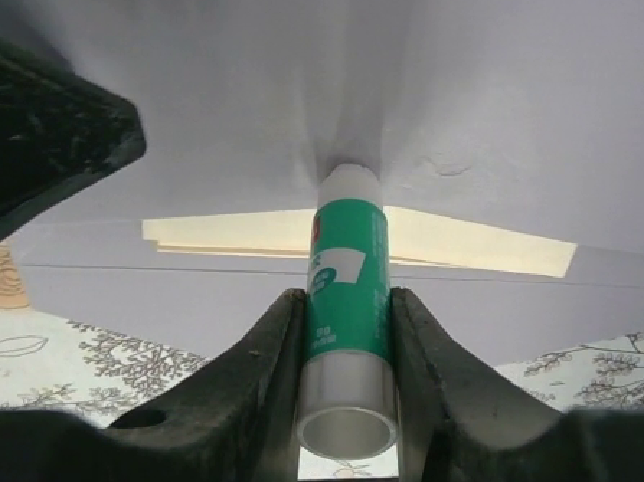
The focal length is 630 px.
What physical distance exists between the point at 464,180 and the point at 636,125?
0.163 feet

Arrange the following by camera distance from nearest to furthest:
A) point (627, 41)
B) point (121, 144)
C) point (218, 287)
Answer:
1. point (121, 144)
2. point (627, 41)
3. point (218, 287)

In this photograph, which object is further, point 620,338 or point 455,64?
point 620,338

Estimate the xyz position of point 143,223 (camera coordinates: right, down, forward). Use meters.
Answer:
(-0.051, -0.005, 0.183)

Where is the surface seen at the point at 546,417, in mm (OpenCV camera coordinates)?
(27, 21, 73)

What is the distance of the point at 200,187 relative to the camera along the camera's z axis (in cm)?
17.6

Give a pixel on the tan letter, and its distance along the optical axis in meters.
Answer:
[463,246], 0.192 meters

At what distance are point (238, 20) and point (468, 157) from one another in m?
0.072

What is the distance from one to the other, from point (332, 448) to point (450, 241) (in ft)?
0.288

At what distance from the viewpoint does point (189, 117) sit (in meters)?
0.162

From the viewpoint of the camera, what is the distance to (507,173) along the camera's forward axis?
0.176m

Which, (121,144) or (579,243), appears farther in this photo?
(579,243)

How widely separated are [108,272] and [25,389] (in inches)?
2.61

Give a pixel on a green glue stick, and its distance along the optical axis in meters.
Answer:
(346, 252), 0.140 meters

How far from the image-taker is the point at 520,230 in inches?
7.46

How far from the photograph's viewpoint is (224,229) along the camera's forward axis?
0.608ft

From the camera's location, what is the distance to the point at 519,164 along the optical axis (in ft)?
0.572

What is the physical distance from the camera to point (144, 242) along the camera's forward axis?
187 millimetres

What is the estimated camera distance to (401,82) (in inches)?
6.22
